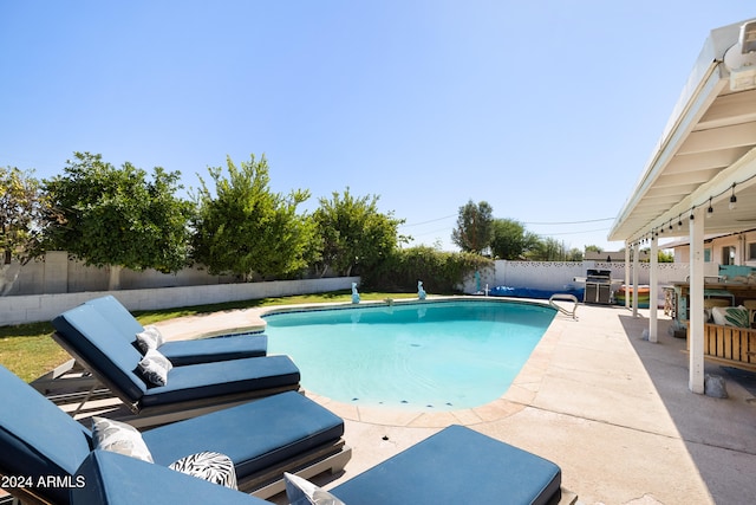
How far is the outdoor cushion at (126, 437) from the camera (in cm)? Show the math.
Endpoints: (92, 418), (153, 462)
Actual size: about 40.5 cm
Size in pixels = sqrt((153 - 92)^2 + (462 - 418)^2) = 75 px
Focal length: about 320 px
Distance from the camera = focal length * actual size / size in pixels = 320 * 40.5 / 75 = 172.8 cm
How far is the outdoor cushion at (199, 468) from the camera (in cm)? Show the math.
Endpoints: (168, 465), (238, 488)
Actual size: about 36.7 cm
Size in pixels = sqrt((238 - 168)^2 + (488 - 465)^2) = 74 px
Distance from the camera = focal length * actual size / size in pixels = 320 * 36.7 / 74 = 158.7 cm
